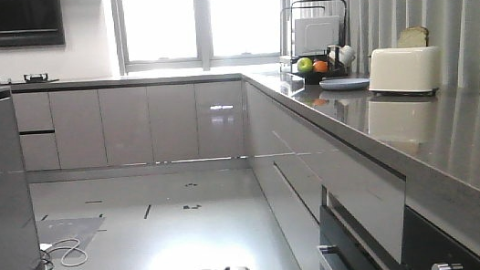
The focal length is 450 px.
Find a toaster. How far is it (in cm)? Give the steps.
Location: (408, 70)
Edges: (404, 47), (404, 93)
Apparent size = 93 - 47 = 46 px
Physical size ≈ 14.9 cm
Depth = focal length * physical size / apparent size = 450 * 14.9 / 46 = 145.8 cm
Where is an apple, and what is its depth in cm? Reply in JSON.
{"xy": [305, 64], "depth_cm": 222.2}
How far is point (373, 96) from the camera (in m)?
1.630
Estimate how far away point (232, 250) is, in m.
2.379
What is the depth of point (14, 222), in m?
1.879
